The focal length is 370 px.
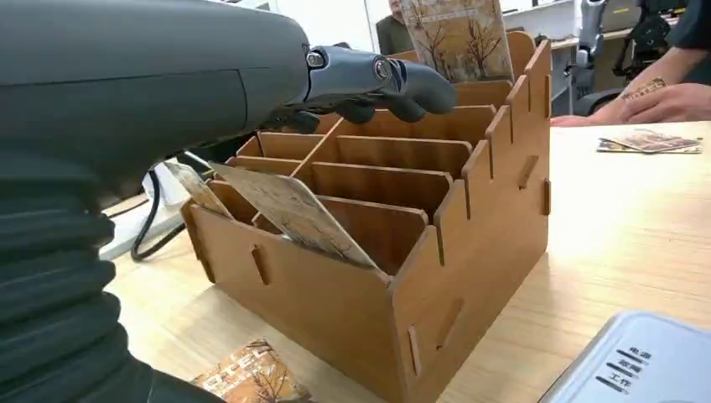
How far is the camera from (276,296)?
0.676ft

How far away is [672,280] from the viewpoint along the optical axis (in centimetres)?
19.6

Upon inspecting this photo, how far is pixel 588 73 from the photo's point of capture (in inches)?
65.76

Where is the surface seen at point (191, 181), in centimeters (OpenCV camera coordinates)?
(-10.3, -1.4, 22.9)

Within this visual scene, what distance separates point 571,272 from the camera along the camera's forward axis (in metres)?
0.221

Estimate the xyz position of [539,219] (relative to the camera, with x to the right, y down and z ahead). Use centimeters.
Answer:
(11.5, 0.9, 22.7)

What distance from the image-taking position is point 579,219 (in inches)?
10.85

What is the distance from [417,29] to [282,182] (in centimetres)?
13.4

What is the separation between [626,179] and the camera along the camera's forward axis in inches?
12.51

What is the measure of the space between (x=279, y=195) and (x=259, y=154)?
0.633ft

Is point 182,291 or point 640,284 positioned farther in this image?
point 182,291

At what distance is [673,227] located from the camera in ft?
0.786

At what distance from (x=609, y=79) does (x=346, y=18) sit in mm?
1711

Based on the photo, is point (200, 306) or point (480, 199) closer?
point (480, 199)

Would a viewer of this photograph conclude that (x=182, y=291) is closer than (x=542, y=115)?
No

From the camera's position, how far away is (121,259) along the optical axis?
384 millimetres

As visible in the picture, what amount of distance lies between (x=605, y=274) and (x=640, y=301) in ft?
0.089

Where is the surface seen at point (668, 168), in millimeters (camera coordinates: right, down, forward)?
(278, -32, 320)

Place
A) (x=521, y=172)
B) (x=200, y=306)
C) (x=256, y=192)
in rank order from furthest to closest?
1. (x=200, y=306)
2. (x=521, y=172)
3. (x=256, y=192)

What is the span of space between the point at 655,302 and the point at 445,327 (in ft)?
0.385

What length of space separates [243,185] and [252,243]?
7.4 cm

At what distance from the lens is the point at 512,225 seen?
0.196 m

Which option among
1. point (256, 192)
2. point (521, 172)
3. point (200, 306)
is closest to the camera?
point (256, 192)
